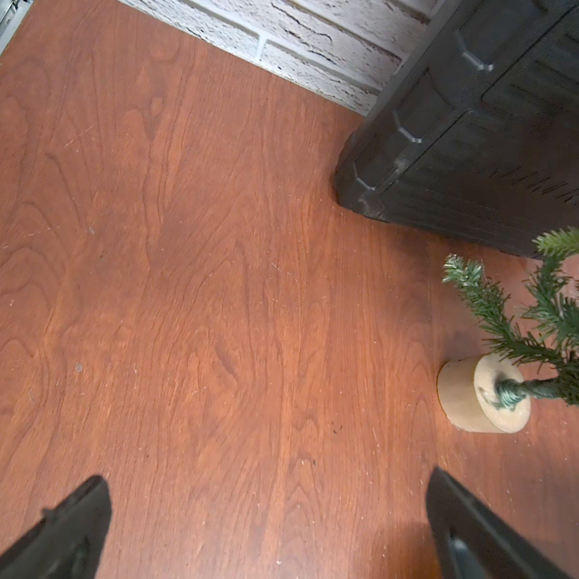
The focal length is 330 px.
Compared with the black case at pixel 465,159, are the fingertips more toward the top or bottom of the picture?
bottom
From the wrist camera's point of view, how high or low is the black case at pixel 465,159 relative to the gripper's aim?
up: 6.0 cm
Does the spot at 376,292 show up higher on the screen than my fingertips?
yes
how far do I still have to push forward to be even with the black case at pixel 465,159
about 25.3 cm
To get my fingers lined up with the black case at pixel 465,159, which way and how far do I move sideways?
right: 17.7 cm
